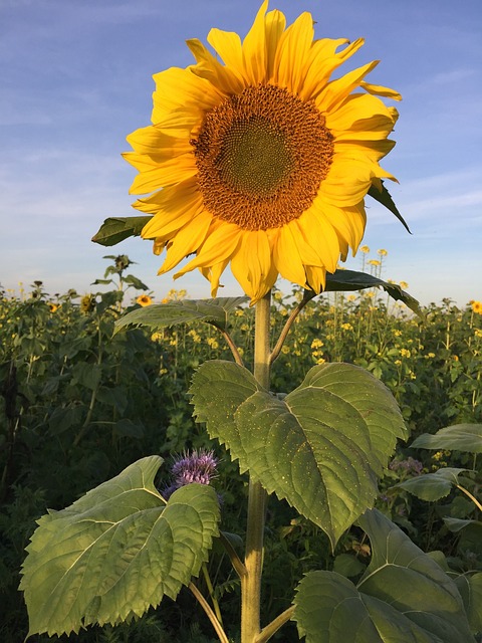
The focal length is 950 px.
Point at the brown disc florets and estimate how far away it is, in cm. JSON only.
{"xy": [262, 157], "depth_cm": 65.2}
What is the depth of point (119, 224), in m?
0.651
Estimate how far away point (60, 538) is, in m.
0.628
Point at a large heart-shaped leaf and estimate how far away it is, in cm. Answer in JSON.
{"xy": [305, 435], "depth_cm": 55.5}
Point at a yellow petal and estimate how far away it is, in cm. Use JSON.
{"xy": [294, 53], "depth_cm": 62.2}
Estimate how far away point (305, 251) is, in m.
0.634
